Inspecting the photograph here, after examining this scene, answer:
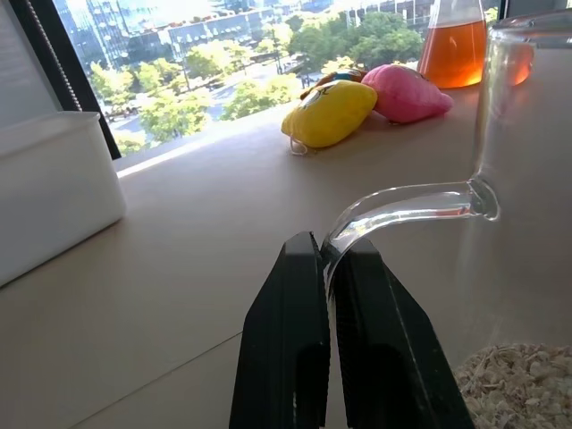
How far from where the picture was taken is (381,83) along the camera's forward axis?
39.8 centimetres

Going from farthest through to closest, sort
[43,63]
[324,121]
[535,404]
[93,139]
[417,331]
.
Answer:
1. [43,63]
2. [324,121]
3. [93,139]
4. [535,404]
5. [417,331]

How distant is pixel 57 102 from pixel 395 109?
0.582m

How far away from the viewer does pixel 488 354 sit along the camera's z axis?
0.435ft

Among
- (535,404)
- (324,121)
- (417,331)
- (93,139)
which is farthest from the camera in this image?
(324,121)

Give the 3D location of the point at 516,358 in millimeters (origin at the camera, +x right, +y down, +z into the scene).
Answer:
(84, 54, 128)

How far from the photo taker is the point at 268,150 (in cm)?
41.1

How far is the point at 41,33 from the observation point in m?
0.571

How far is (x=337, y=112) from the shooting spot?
37.7 centimetres

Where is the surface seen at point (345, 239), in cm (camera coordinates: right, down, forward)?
(1.3, 0.6, 8.6)

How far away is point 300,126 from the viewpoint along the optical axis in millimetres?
384

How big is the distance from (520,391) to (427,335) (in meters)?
0.085

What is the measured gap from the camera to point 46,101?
596 millimetres

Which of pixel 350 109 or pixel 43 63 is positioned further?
pixel 43 63

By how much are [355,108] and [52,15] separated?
0.554 m

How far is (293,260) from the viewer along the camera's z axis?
0.078 metres

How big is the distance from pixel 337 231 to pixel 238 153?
0.349 meters

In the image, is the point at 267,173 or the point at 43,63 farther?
the point at 43,63

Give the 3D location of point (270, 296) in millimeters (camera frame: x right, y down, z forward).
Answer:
(-4, 17, 71)

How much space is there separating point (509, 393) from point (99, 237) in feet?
1.000

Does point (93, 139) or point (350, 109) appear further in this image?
point (350, 109)

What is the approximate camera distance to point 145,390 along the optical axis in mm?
156

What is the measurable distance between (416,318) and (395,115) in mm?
376
